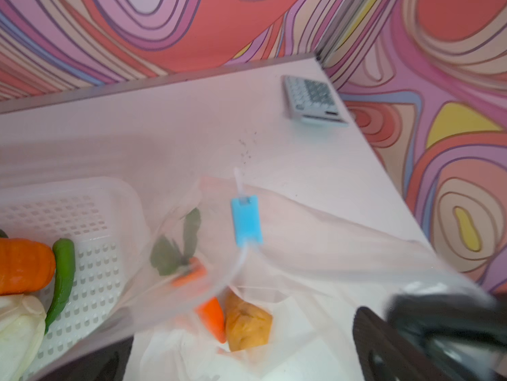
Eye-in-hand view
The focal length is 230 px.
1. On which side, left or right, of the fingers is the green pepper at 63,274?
left
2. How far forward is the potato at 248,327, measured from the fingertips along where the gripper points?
12.1 cm
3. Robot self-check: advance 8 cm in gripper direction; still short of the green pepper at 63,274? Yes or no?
yes
